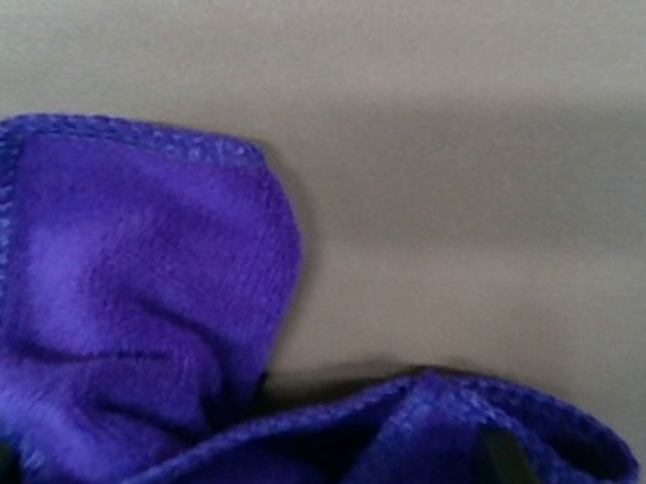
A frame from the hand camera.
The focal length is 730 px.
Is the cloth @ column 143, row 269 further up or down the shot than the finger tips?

In the shot, the cloth @ column 143, row 269 appears further up.

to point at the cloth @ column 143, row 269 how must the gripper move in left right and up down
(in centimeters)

Move 2.3 cm left and 4.5 cm up.

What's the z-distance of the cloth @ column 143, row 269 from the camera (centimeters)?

It's 14.0 cm away.

